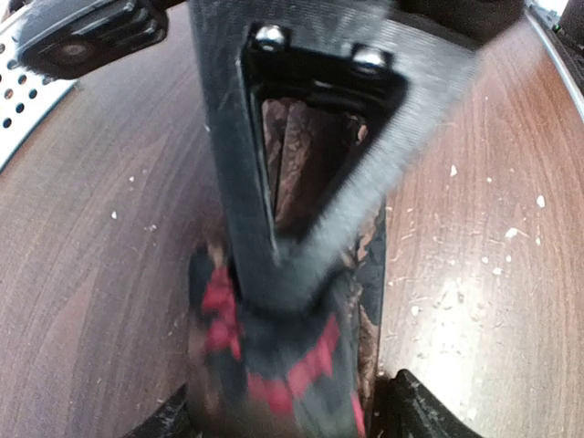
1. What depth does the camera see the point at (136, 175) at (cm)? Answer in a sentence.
The distance between the lens and the point at (136, 175) is 14.3cm.
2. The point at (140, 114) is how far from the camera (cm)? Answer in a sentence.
The range from the camera to the point at (140, 114) is 16.5cm.
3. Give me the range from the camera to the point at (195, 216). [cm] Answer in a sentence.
The camera sees the point at (195, 216) at a depth of 13.0cm.
